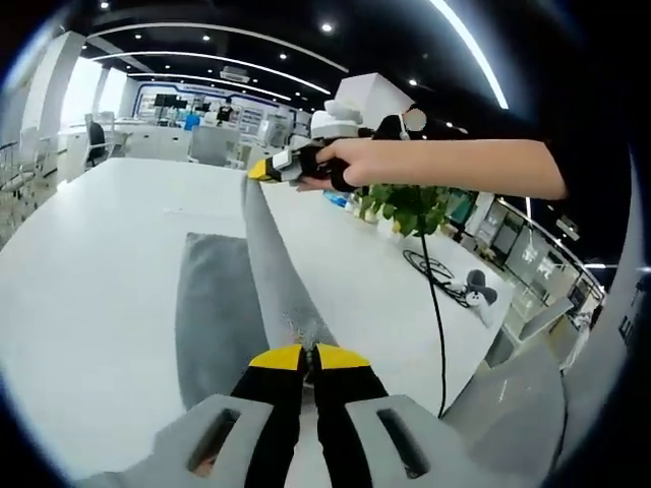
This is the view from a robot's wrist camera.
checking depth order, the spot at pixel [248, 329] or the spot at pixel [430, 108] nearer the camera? spot at pixel [248, 329]
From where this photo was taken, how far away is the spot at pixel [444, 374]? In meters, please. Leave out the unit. 0.280
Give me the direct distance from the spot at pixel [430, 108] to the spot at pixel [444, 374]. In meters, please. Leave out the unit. 4.676
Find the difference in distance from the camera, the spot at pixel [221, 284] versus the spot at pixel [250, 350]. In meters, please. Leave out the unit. 0.075
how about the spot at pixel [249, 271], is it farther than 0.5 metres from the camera No
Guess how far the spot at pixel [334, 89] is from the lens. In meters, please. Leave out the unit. 4.268
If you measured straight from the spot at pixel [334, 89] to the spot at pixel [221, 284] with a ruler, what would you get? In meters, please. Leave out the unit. 5.620
